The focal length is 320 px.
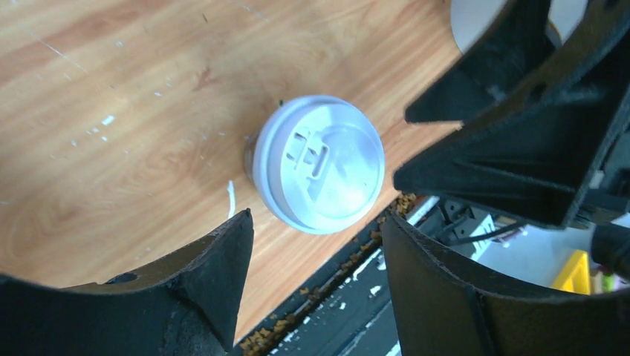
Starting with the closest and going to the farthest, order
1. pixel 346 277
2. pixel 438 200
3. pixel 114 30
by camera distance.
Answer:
pixel 114 30 < pixel 346 277 < pixel 438 200

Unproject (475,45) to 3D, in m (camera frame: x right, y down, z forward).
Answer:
(0.090, -0.079, 0.186)

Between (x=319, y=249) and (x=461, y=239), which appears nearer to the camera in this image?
(x=319, y=249)

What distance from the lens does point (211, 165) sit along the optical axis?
0.263 meters

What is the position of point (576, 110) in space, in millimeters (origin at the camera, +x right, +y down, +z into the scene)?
(98, -27, 121)

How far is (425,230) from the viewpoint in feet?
1.283

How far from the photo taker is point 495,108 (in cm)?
13.3

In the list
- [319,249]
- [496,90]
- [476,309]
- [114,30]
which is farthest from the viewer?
[319,249]

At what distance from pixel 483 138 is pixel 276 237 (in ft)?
0.677

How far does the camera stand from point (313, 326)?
0.328m

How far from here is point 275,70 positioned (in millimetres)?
280

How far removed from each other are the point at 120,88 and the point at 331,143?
0.159 meters

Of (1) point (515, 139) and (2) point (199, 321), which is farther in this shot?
(1) point (515, 139)

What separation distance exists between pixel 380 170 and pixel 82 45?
0.717ft

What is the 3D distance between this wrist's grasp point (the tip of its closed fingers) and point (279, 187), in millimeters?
43

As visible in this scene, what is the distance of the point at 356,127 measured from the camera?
0.202 m

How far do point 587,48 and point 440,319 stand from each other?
0.096m

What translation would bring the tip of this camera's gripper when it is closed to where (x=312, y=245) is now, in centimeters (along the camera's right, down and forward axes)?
(-0.7, 4.6, 16.7)

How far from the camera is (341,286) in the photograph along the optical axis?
0.341 meters

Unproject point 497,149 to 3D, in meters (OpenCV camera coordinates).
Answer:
(0.079, -0.014, 0.143)

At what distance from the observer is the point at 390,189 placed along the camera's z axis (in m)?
0.356

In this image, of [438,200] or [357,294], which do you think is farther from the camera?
[438,200]

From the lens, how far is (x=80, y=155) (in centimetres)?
22.1

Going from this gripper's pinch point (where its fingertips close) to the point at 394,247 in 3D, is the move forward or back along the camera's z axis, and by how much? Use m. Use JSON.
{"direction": "back", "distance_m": 0.025}

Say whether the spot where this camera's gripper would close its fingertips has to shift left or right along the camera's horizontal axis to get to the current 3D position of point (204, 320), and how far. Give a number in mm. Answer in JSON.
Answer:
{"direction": "left", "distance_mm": 29}

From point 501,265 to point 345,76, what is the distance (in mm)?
367

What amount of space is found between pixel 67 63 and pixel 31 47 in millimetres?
19
